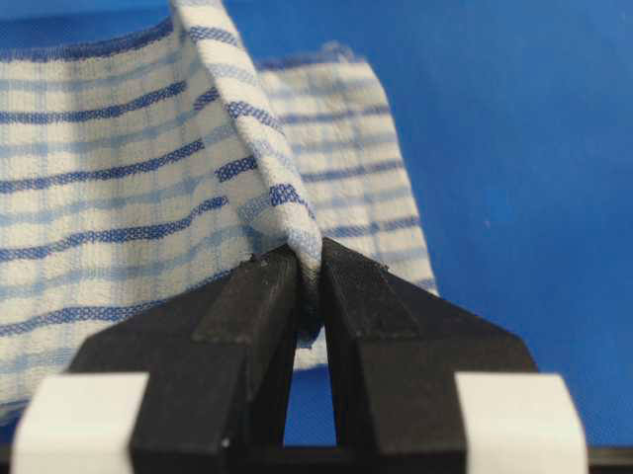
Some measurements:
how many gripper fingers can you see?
There are two gripper fingers in view.

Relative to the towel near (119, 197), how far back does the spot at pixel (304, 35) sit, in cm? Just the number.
5.1

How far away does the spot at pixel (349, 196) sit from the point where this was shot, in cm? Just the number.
24.7

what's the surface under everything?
a plain blue surface

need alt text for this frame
A black and white gripper pinches a fold of a cream cloth with blue stripes.

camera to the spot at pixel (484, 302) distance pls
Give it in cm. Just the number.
24.6

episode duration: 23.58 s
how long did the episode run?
The episode ran for 23.58 s.

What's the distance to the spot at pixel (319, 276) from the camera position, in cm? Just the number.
14.2

